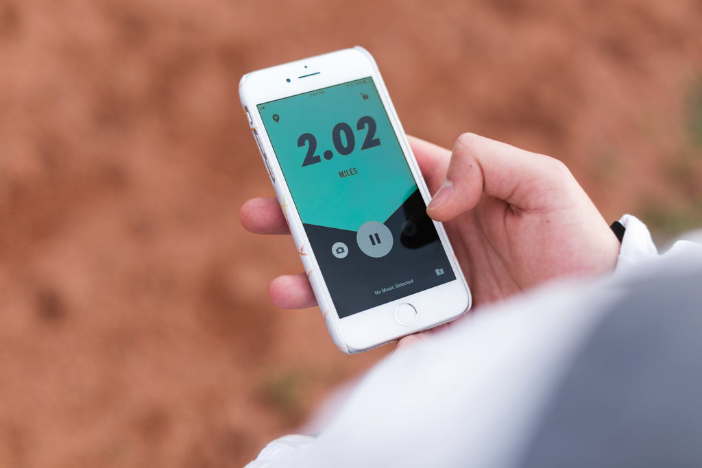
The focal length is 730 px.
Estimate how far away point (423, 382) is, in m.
0.191
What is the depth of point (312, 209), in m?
0.325
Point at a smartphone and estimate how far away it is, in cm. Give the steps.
Pixel: (353, 198)
Opposite edges: (296, 63), (410, 332)
Span in the image = √((410 − 296)² + (332 − 63)²) = 292 px
True span ≈ 13.2 cm
Depth = focal length × true span ÷ span in the image = 730 × 13.2 ÷ 292 = 33.0 cm
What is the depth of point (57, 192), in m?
0.471
